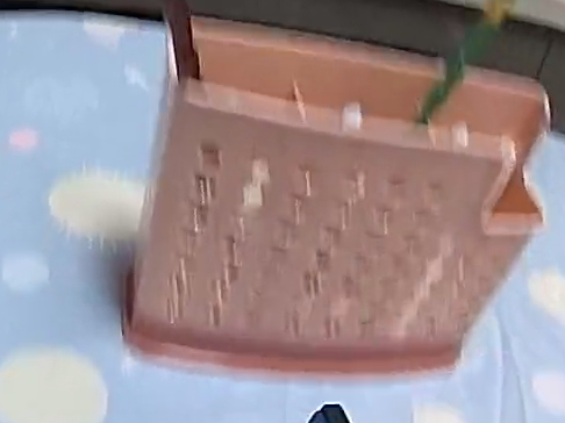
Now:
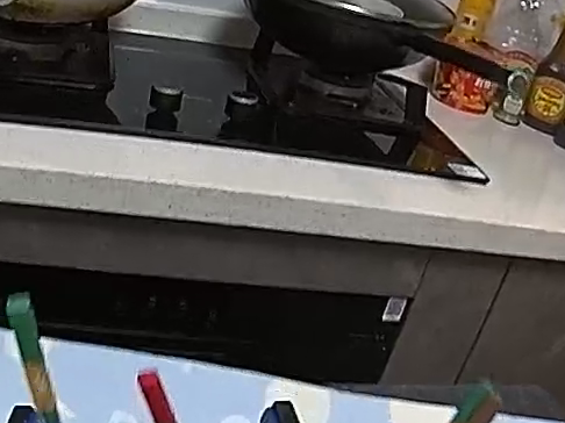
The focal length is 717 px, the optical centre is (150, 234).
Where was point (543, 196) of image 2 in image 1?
out of view
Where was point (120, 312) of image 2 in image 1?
hidden
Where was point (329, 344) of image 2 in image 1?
hidden
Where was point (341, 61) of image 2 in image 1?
out of view
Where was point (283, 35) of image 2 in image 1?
out of view
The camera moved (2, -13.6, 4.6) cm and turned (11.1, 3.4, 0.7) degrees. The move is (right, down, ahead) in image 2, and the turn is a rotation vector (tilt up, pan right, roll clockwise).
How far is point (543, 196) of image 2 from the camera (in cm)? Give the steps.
Match in image 1: out of view, so can't triangulate
Depth by eye ≈ 86.8 cm
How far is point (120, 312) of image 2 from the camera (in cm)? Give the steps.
Match in image 1: hidden, so can't triangulate
Depth by eye ≈ 81.1 cm
